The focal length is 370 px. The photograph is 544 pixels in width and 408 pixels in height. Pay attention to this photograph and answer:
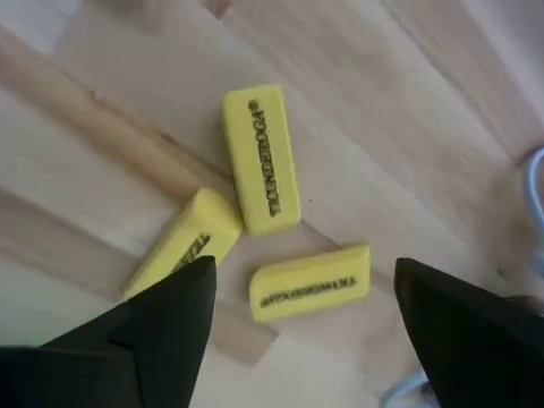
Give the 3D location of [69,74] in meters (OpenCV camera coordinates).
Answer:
(-0.066, -0.042, 0.120)

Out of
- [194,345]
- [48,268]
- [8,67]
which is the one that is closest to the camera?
[194,345]

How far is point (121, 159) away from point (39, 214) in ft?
0.117

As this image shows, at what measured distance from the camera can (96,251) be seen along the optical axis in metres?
0.140

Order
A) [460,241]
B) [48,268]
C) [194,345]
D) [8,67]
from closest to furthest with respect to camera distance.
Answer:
[194,345] → [8,67] → [48,268] → [460,241]

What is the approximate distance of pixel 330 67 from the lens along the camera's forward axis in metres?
0.142

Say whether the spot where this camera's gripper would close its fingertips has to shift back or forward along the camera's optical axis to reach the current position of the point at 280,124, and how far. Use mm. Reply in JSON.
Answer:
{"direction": "forward", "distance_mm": 23}

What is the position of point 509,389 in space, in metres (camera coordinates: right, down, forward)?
(0.041, 0.032, 0.062)

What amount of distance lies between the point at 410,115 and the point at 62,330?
170 mm

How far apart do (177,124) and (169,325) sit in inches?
3.24

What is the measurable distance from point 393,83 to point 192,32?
82 millimetres

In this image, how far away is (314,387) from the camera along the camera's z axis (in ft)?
0.638

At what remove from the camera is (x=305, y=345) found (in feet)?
0.601

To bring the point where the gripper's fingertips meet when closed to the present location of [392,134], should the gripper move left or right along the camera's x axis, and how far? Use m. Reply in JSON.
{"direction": "right", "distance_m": 0.042}

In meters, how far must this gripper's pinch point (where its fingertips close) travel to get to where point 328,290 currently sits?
0.057

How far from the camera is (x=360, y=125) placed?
0.502 feet

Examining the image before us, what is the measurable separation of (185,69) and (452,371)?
4.70 inches

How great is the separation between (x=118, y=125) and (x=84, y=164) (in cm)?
1.9

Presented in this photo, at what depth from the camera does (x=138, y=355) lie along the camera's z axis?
0.197 feet

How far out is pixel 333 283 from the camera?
0.161 metres

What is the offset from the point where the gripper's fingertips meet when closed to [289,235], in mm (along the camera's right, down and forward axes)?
(-3, -6, 51)

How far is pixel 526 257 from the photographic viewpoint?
0.677 ft

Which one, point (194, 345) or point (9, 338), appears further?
point (9, 338)

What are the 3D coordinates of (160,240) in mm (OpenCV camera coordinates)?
(-44, 15, 145)

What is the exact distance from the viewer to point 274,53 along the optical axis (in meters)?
0.135

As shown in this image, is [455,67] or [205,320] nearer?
[205,320]

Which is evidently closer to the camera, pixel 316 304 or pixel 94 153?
pixel 94 153
